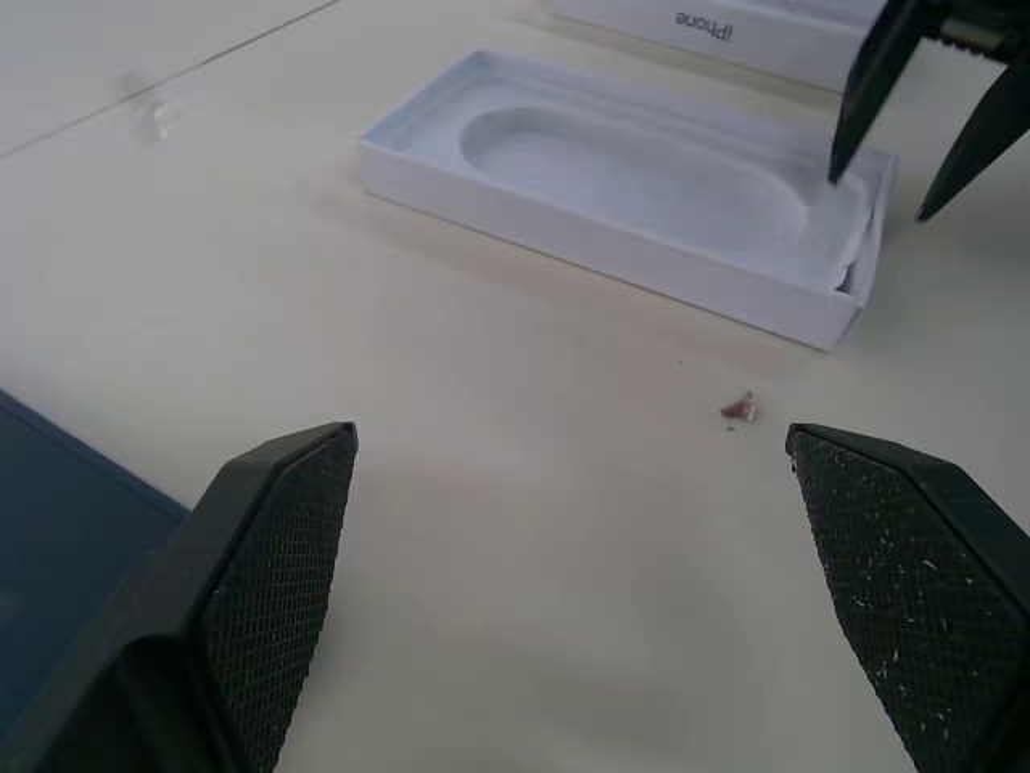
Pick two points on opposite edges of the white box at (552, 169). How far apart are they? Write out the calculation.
True size ≈ 18.2 cm
Endpoints: (377, 122), (877, 257)
Size in the image = √((877 - 377)² + (257 - 122)²) = 518 px
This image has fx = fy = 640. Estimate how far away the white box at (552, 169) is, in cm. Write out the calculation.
Distance from the camera = focal length × true size / size in the image = 640 × 18.2 / 518 = 22.5 cm
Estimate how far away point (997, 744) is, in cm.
6.1
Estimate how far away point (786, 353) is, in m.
0.199
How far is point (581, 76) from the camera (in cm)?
26.7
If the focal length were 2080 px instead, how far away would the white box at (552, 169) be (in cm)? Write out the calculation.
Distance from the camera = focal length × true size / size in the image = 2080 × 18.2 / 518 = 73.1 cm
